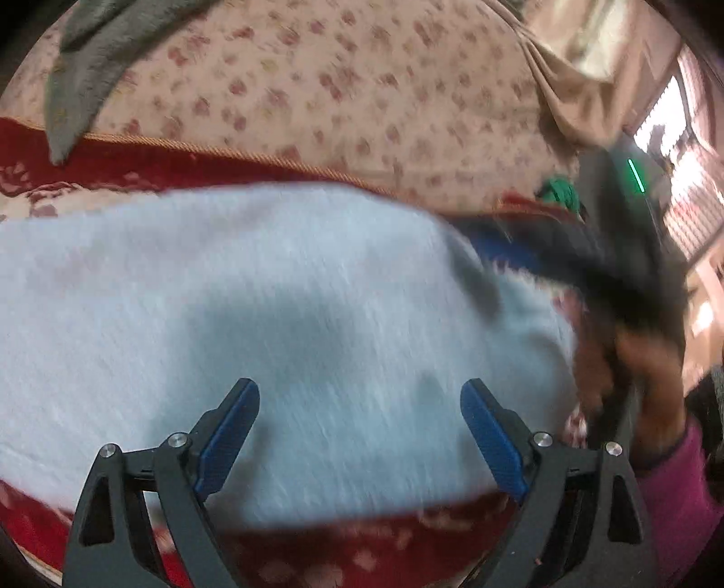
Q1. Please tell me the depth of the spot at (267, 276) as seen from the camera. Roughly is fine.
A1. 16 centimetres

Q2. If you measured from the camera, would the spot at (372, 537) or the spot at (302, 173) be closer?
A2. The spot at (372, 537)

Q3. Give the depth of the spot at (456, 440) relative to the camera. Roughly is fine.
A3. 15 centimetres

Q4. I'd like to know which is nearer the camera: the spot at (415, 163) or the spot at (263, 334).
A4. The spot at (263, 334)

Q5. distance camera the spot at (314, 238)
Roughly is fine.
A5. 19 centimetres

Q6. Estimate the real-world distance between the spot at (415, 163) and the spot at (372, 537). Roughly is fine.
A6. 50 centimetres

